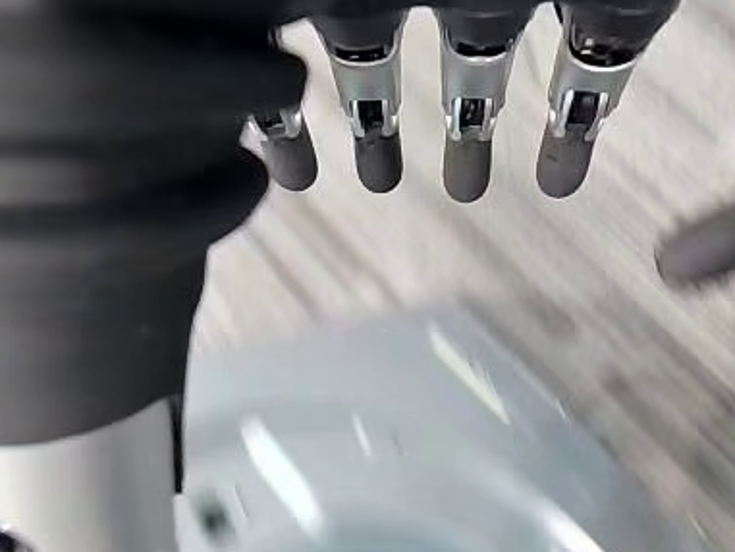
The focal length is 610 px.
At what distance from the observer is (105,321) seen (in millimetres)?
62

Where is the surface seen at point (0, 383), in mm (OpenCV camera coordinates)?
(-35, 10, 61)

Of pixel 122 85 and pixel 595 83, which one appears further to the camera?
pixel 595 83

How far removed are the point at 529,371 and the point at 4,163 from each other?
584mm

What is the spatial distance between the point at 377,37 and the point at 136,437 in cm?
9.8

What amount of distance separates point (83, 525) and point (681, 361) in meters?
0.554

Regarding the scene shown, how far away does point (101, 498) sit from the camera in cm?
7.3

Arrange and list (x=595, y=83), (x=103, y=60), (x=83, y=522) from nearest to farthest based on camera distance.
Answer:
(x=103, y=60) → (x=83, y=522) → (x=595, y=83)

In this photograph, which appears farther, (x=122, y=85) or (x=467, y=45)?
(x=467, y=45)

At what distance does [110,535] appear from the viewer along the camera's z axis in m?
0.076

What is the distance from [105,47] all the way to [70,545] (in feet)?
0.186

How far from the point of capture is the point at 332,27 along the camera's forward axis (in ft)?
0.417

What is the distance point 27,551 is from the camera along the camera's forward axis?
0.235 ft

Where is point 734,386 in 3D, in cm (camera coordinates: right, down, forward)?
(32.3, 9.7, 50.4)

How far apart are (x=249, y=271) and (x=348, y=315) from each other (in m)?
0.143

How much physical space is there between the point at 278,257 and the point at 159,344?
0.669 m

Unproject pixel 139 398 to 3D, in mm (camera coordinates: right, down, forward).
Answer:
(-25, 14, 70)

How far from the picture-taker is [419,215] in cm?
65.0

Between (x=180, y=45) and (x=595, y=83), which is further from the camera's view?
(x=595, y=83)

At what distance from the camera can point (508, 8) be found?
8.2 centimetres

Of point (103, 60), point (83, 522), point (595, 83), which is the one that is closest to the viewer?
point (103, 60)

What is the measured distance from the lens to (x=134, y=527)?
7.8 centimetres

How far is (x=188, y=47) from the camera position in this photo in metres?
0.054
